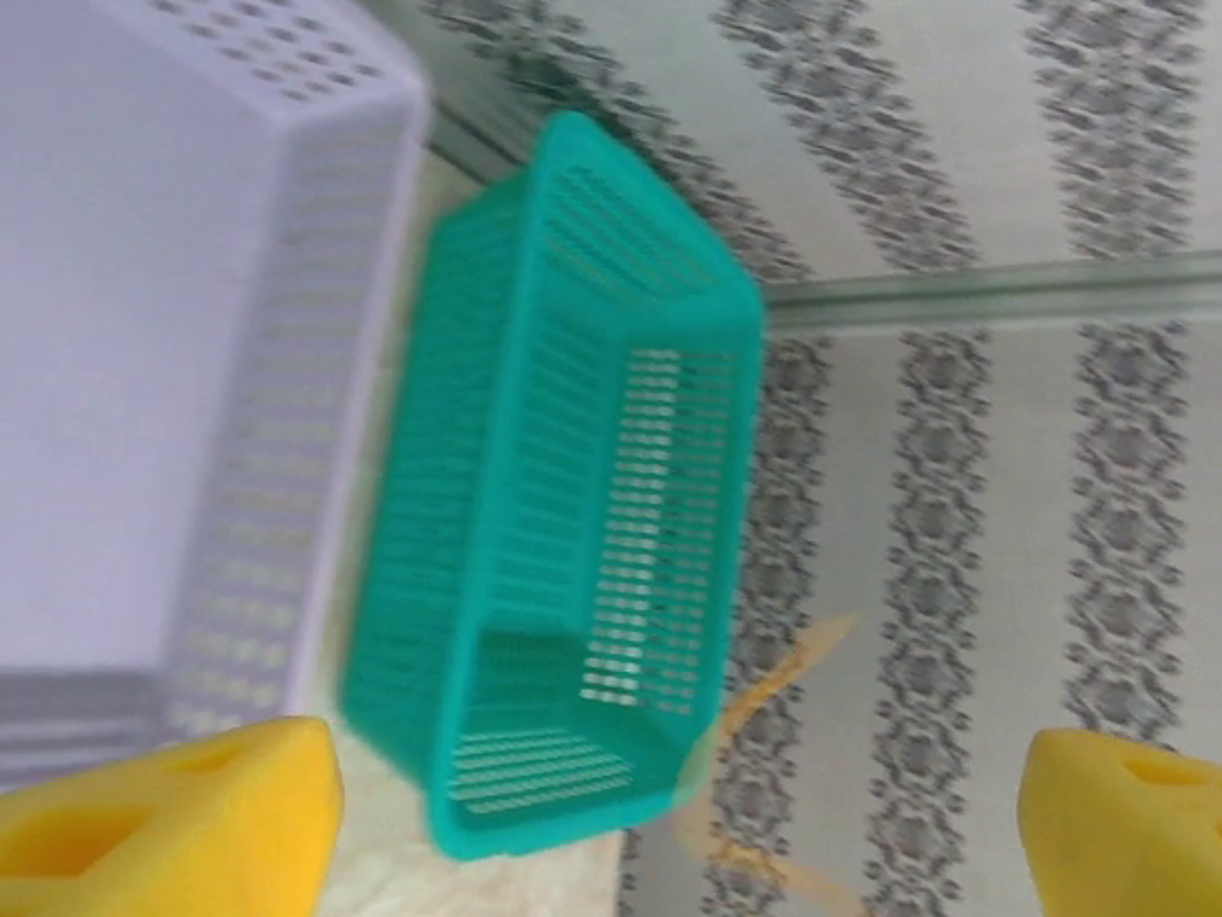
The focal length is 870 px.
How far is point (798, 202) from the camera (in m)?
0.599
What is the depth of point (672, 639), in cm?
58.7
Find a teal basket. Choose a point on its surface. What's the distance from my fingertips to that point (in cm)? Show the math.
Where the fingertips would meet: at (682, 766), depth ≈ 9.4 cm
Teal basket: at (540, 641), depth ≈ 57.0 cm
Ahead = object depth − fingertip depth = 57.0 − 9.4 = 47.6 cm
Right of the fingertips ≈ -8.9 cm
Down from the fingertips ≈ 9.2 cm
Distance = √(ahead² + right² + down²) = √(47.6² + (-8.9)² + 9.2²) = 49.3 cm
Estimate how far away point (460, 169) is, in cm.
50.5
